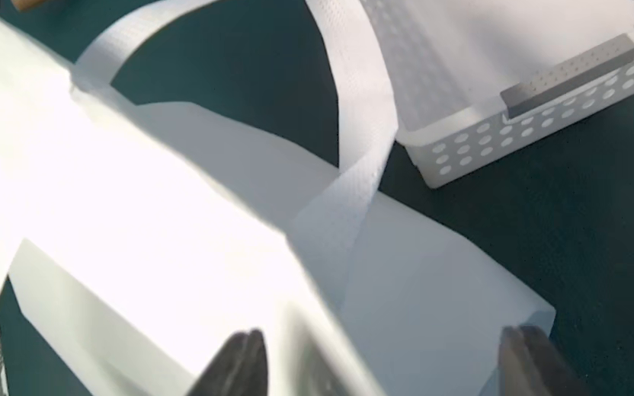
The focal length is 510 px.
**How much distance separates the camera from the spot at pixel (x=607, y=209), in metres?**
0.317 metres

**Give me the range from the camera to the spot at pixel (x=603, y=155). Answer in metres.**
0.329 metres

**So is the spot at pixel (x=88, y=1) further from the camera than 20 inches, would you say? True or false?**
true

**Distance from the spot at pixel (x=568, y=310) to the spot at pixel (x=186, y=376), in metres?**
0.212 metres

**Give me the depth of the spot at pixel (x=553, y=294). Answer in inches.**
12.3 inches

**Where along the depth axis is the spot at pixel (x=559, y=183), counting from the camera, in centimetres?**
33.3 centimetres

